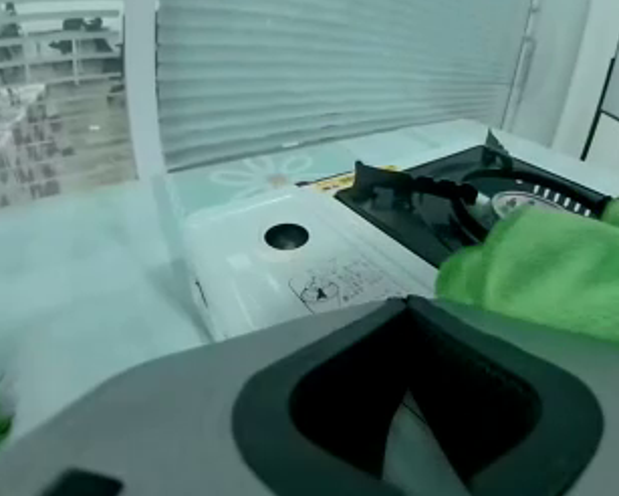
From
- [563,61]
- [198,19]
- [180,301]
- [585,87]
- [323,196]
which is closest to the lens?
[323,196]

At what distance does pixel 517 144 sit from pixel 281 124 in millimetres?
495

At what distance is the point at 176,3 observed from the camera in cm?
28.2

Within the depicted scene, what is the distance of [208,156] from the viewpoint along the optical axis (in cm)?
42.7

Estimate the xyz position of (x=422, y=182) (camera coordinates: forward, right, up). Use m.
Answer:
(0.185, 0.072, 0.040)

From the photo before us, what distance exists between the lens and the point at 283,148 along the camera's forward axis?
0.471 meters

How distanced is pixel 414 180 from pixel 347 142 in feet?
1.129

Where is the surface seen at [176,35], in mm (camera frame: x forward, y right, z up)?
(308, -176, 238)

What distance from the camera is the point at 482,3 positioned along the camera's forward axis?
0.506 m

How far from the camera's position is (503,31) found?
612 mm

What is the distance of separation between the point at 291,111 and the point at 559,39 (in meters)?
1.412

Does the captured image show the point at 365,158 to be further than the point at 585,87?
No

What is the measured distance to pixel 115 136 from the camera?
328 mm

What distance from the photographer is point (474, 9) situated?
0.507 meters

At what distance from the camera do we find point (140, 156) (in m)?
0.351

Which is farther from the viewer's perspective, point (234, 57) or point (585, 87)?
point (585, 87)

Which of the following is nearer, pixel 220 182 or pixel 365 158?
pixel 220 182

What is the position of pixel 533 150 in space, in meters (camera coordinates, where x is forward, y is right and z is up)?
(0.497, 0.461, 0.181)

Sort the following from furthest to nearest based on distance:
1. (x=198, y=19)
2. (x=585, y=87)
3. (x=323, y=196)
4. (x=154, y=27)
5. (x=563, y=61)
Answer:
1. (x=585, y=87)
2. (x=563, y=61)
3. (x=198, y=19)
4. (x=154, y=27)
5. (x=323, y=196)

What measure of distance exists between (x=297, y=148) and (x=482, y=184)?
0.320 m

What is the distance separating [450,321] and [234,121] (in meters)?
0.412

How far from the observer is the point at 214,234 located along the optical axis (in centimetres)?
16.9

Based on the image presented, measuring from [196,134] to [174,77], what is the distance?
81 mm
